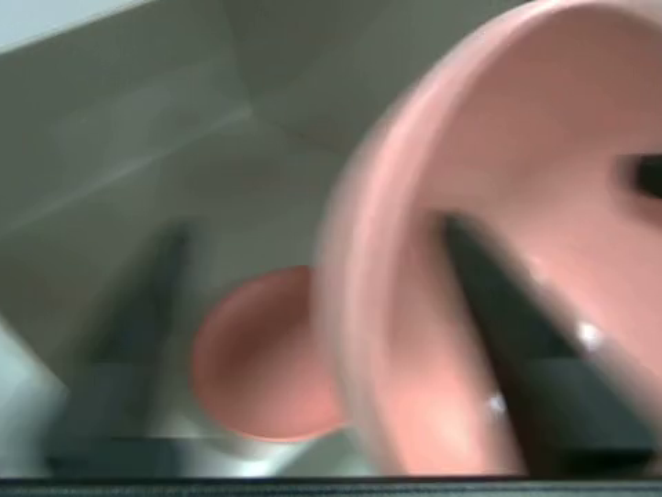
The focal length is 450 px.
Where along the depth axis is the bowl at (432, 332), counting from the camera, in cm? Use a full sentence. The bowl at (432, 332) sits 19.0 centimeters from the camera.
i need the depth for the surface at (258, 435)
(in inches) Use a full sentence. The surface at (258, 435) has a depth from the camera of 12.9 inches.
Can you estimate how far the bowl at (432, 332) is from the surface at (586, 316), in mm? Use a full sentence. distance from the surface at (586, 316) to the bowl at (432, 332) is roughly 66 millimeters
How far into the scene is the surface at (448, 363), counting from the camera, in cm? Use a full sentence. Seen from the camera, the surface at (448, 363) lies at a depth of 18.9 centimeters.
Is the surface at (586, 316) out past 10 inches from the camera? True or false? False.
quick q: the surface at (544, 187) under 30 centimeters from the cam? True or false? True.
